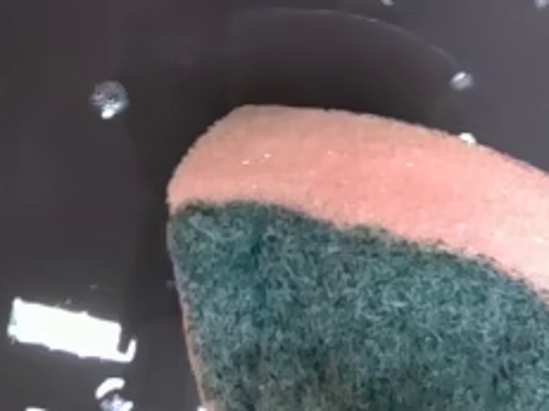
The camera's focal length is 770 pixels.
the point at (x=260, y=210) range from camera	102mm
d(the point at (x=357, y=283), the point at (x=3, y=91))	76mm
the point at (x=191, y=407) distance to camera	164mm
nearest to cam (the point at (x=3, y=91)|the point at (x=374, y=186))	The point at (x=374, y=186)
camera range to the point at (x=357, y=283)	97mm
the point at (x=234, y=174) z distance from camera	106mm
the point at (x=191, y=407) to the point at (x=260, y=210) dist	77mm
